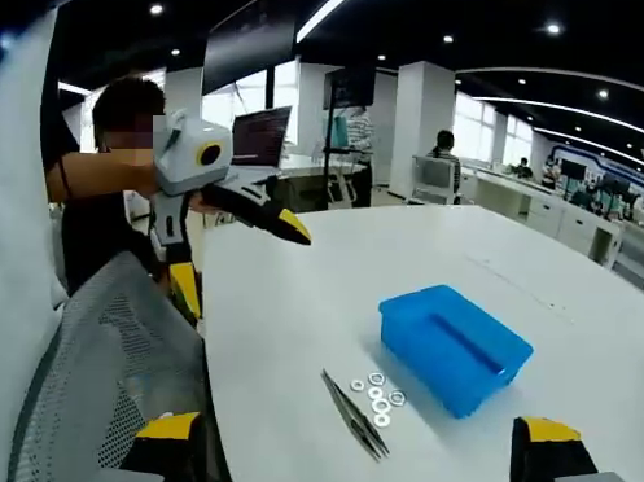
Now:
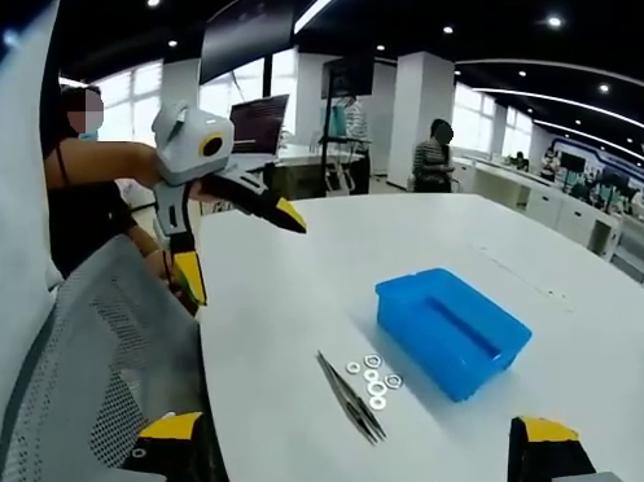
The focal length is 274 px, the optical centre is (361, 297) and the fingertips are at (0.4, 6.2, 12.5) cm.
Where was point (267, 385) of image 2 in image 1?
[273, 402]
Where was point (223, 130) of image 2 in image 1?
[221, 138]
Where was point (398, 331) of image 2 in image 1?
[401, 348]
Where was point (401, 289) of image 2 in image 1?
[404, 306]
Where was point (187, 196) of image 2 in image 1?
[186, 207]
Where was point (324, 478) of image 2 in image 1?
out of view
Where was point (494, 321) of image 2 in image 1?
[496, 337]
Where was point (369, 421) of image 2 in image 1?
[373, 439]
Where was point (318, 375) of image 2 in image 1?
[323, 393]
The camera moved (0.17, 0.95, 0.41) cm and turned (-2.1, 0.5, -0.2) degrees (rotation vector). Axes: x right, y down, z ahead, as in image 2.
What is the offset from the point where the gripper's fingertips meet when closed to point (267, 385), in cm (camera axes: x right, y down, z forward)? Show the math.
Same point in image 1: (273, 402)
Lens distortion: small
Corrected for the turn = (273, 402) rotated by (2.1, -0.5, 0.2) degrees = (271, 391)
Parallax in y = 391 - 385 = 6 px, too small to triangulate
Estimated depth ≈ 25.5 cm
Right of the camera ≈ -9.5 cm
Down from the camera ≈ 8.9 cm
Offset = (right, down, depth) - fingertips = (-9.5, 8.9, 25.5) - (0.4, 6.2, 12.5) = (-9.9, 2.7, 13.0) cm
Between the fingers? no
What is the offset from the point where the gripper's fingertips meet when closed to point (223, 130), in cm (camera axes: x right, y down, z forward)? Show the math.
Same point in image 1: (221, 138)
Lens distortion: too large to triangulate
Estimated depth ≈ 19.6 cm
Right of the camera ≈ -12.8 cm
Down from the camera ≈ -15.5 cm
Offset = (right, down, depth) - fingertips = (-12.8, -15.5, 19.6) - (0.4, 6.2, 12.5) = (-13.2, -21.7, 7.1) cm
Between the fingers? no
